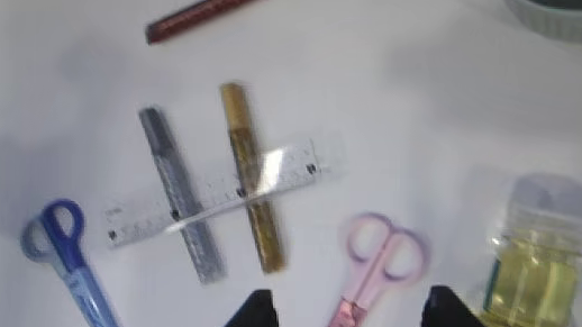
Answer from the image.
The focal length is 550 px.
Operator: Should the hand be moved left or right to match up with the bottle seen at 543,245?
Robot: right
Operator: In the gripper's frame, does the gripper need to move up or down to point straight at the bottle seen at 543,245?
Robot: down
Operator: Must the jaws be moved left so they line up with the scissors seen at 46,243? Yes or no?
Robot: yes
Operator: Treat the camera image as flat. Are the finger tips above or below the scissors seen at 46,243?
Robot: below
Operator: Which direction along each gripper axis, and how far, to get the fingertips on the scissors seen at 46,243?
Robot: left by 217 mm, down by 133 mm, forward by 263 mm
